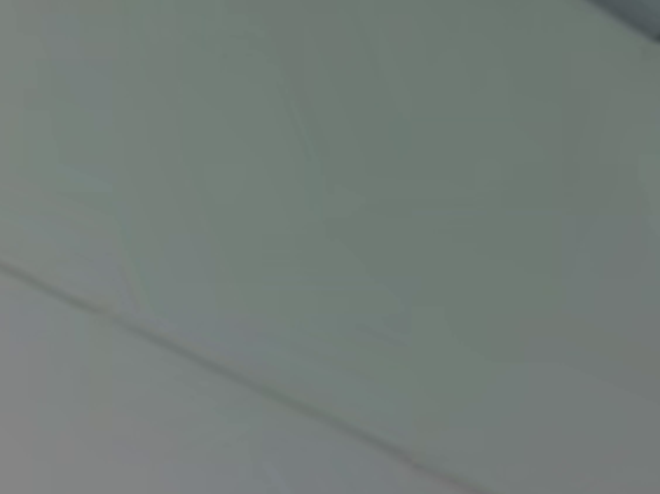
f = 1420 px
Which has more distance from the camera: point x=642, y=394 or point x=146, y=99? Point x=642, y=394.
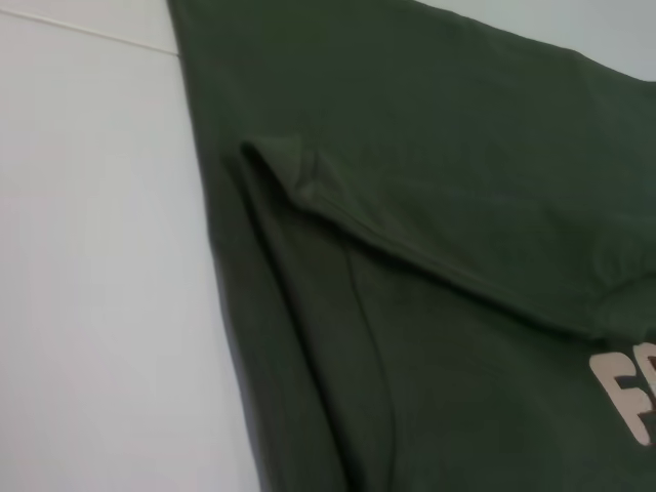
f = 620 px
Which has more distance from the camera: point x=500, y=77 or point x=205, y=286? Point x=500, y=77.
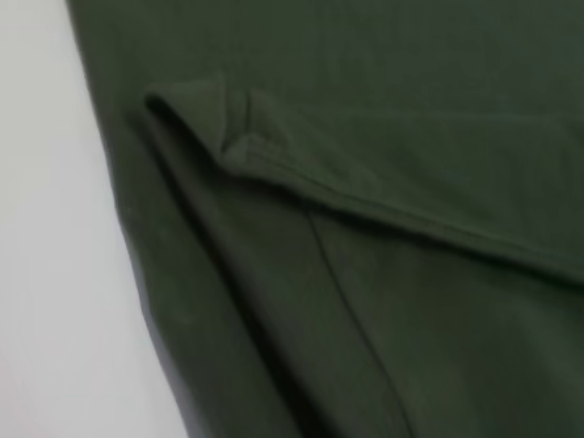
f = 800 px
Which has more distance from the camera: point x=444, y=169 or point x=214, y=106? Point x=444, y=169.
